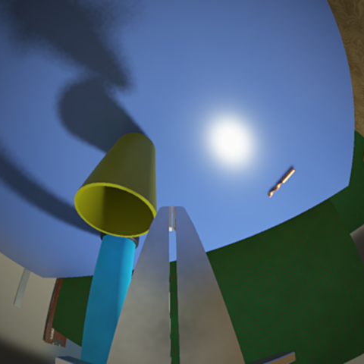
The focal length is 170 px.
The cup at x=127, y=175 lies at roughly 13 cm from the camera.
From the lens, pixel x=161, y=181 is about 26 cm away.
When pixel x=161, y=190 and pixel x=72, y=248 are compared by distance to the camera, the closer is pixel x=161, y=190.
